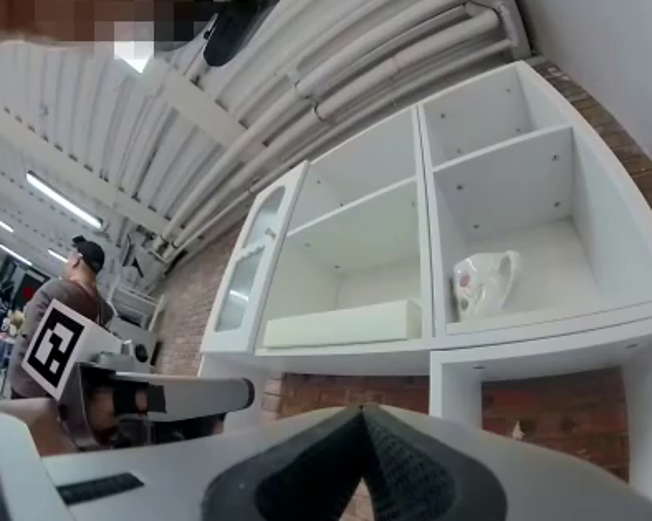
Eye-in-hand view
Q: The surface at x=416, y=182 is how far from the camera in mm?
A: 461 mm.
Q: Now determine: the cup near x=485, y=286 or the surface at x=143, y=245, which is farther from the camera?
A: The surface at x=143, y=245.
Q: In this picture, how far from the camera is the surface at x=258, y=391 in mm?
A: 811 mm.
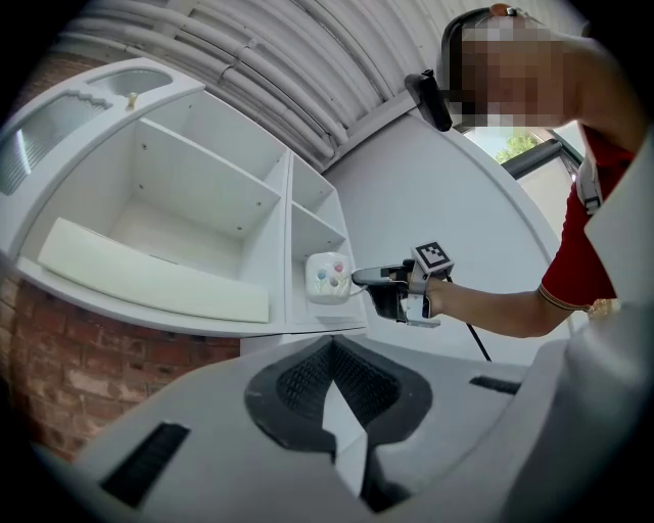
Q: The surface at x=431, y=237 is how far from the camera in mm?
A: 697 mm.
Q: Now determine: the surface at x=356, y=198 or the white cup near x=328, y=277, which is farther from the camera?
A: The surface at x=356, y=198.
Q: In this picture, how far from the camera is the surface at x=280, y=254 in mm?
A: 302 mm.
